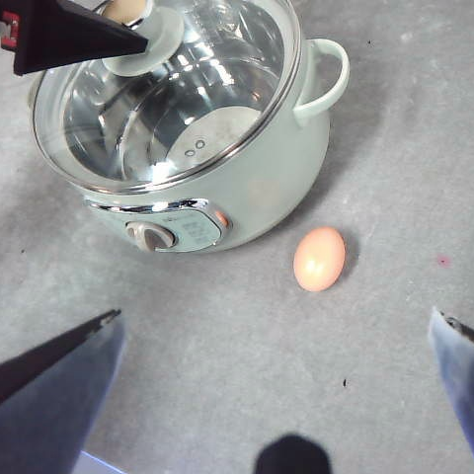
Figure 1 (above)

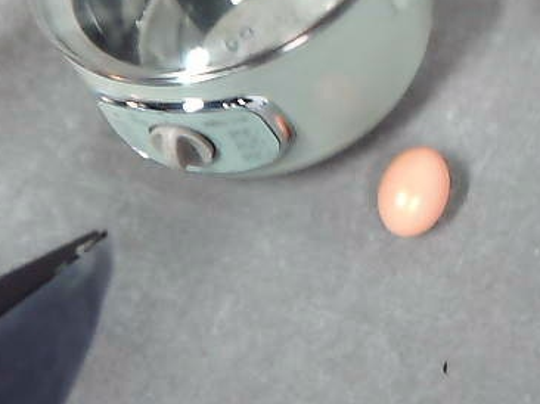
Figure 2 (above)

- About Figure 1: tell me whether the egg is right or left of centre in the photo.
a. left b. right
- b. right
